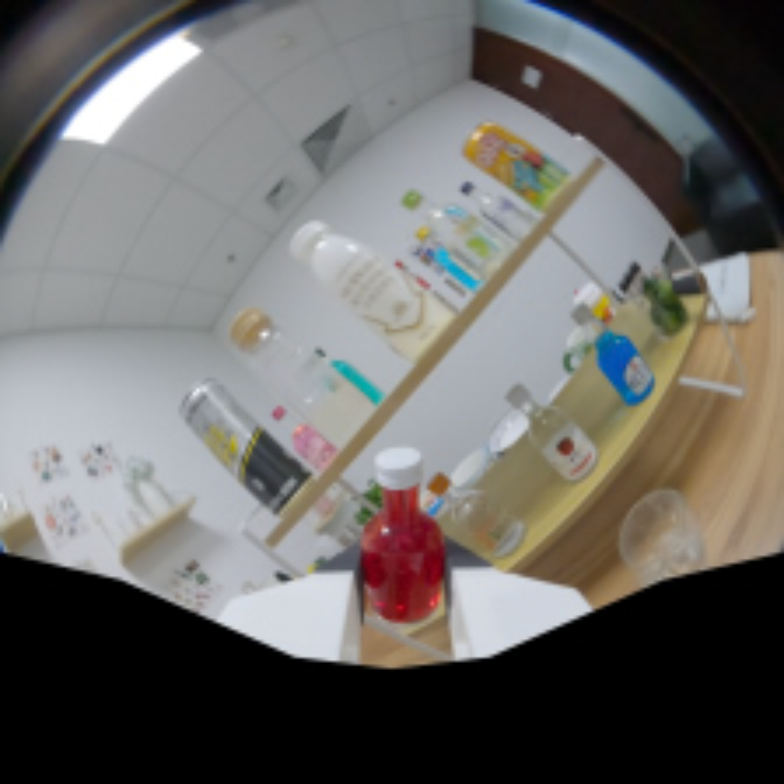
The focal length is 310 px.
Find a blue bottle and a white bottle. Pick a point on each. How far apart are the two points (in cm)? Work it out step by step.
Blue bottle: at (617, 358), depth ≈ 19.6 cm
White bottle: at (383, 295), depth ≈ 21.5 cm
Gap across the image ≈ 19.4 cm
Depth gap = 21.5 − 19.6 = 1.9 cm
Total distance = √(gap across the image² + depth gap²) = √(19.4² + 1.9²) = 19.5 cm
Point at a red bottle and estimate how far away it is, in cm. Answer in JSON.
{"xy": [404, 551], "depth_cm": 9.6}
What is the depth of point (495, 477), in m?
0.365
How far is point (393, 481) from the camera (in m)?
0.096
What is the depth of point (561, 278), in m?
1.816
